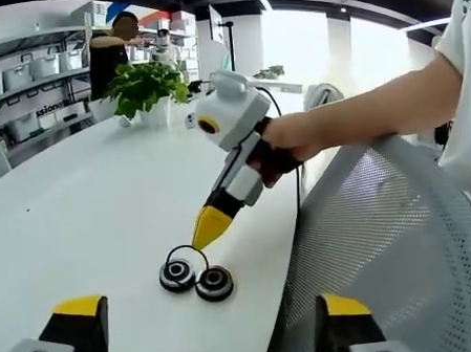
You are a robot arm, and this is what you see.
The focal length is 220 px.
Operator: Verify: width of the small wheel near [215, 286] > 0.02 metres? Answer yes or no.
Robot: Yes.
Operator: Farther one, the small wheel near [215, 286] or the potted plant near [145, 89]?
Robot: The potted plant, I'd say.
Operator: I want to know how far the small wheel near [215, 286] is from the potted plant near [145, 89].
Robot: Best guess: 31.6 inches.
